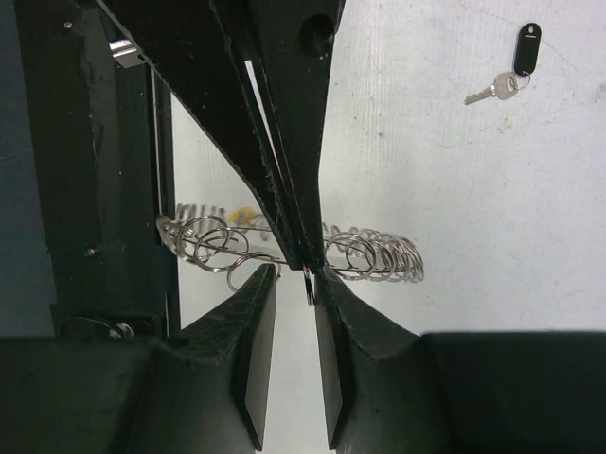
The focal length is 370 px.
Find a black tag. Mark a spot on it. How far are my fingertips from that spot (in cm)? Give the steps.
Where the fingertips would meet: at (293, 272), depth: about 14.9 cm
Black tag: at (528, 38), depth: about 36.0 cm
Forward = object depth - fingertip depth = 36.0 - 14.9 = 21.1 cm
Right of the fingertips: about 22.5 cm
Down from the fingertips: about -20.2 cm
Straight-line distance = sqrt(forward^2 + right^2 + down^2) = sqrt(21.1^2 + 22.5^2 + (-20.2)^2) = 36.9 cm
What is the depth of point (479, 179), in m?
0.40
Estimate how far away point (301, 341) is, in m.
0.45
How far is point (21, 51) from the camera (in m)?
0.39
